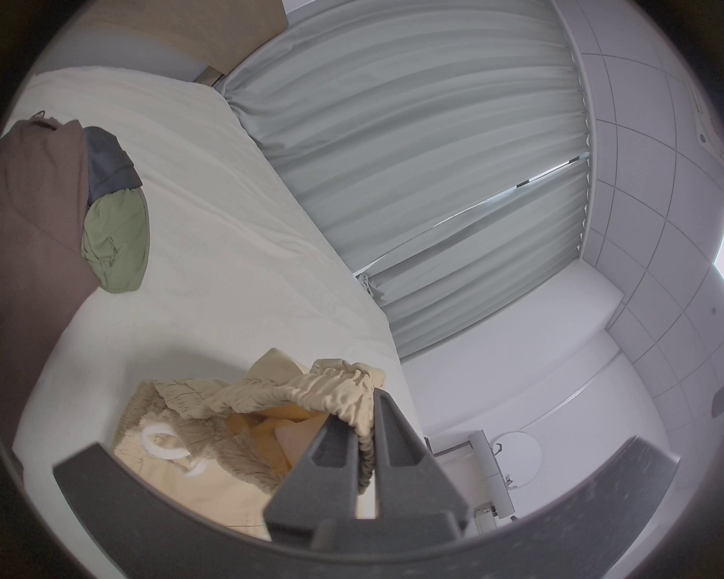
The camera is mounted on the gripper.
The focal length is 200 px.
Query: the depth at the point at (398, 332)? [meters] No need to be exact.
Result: 1.87 meters
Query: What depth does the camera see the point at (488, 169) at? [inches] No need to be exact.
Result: 40 inches
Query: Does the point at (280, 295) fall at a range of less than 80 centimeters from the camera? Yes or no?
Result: yes
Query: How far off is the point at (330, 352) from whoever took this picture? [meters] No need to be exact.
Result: 0.55 meters
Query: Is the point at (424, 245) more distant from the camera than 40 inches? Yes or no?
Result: yes
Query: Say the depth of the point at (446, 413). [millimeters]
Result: 1837 millimeters
